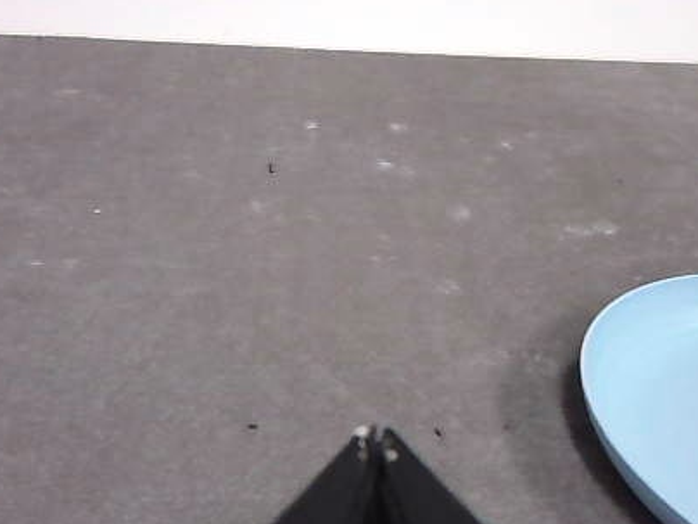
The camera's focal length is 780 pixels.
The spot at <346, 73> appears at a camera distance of 70.5 cm.
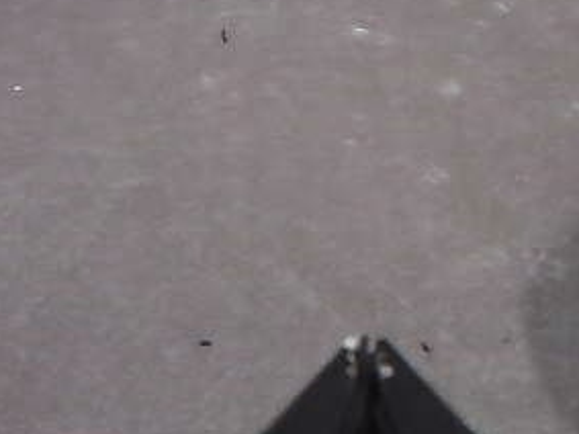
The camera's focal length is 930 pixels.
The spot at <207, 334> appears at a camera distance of 31.1 cm.
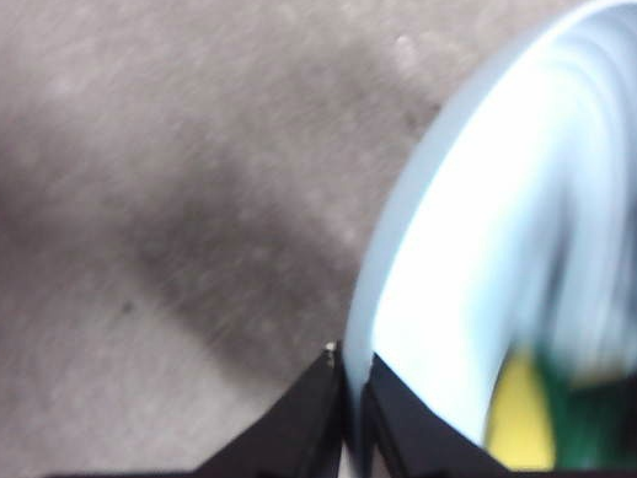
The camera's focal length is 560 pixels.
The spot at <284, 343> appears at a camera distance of 27.0 cm.
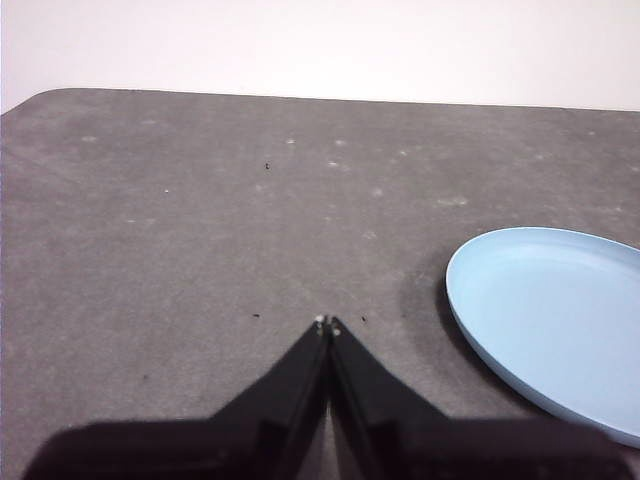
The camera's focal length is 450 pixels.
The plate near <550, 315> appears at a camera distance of 32.0 cm.
